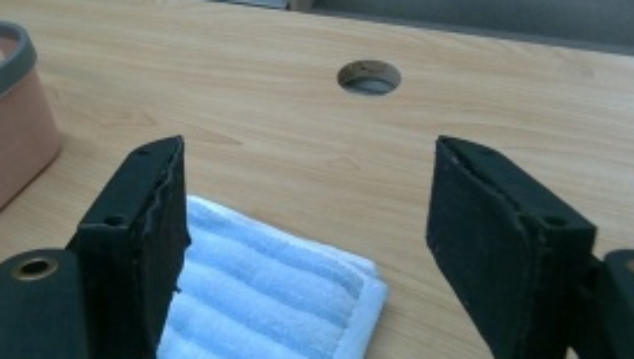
the spot at pixel (24, 273) depth:
64 millimeters.
the spot at pixel (152, 266) depth:
74 millimeters.
the spot at pixel (444, 29) depth:
1521 millimeters.
the spot at pixel (187, 113) depth:
377 millimeters.
